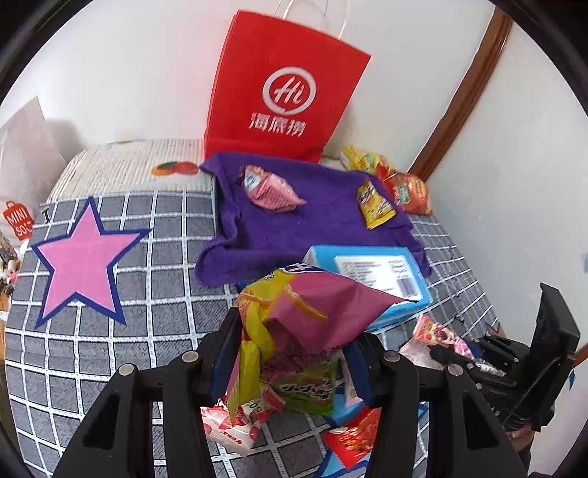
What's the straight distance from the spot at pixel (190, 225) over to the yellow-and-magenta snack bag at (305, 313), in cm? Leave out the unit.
22.4
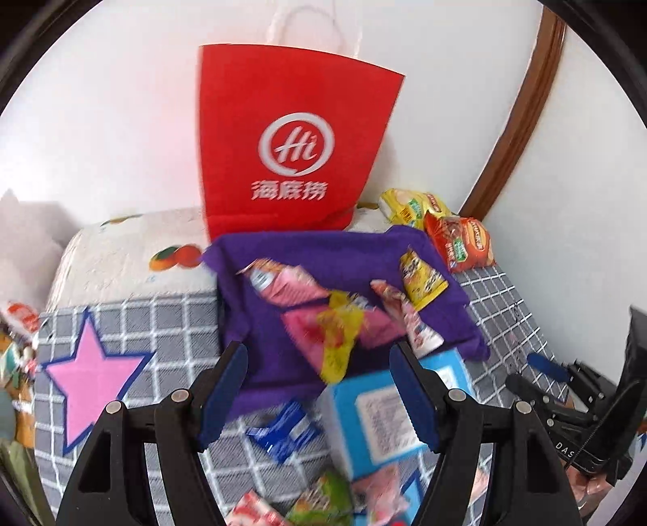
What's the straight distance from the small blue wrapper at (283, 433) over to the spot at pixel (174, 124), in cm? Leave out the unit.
41.3
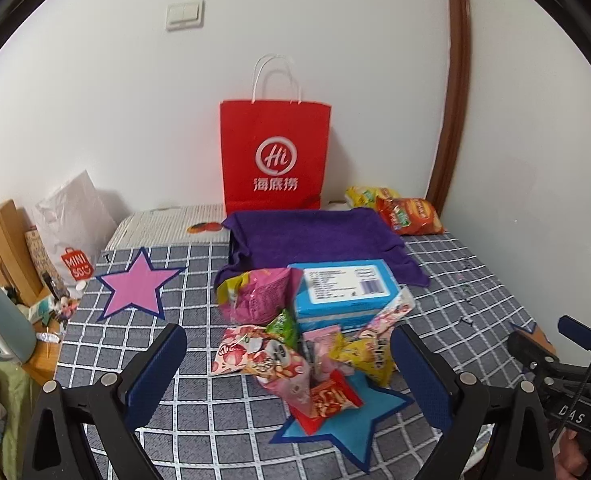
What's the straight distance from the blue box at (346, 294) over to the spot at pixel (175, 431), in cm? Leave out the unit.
27.3
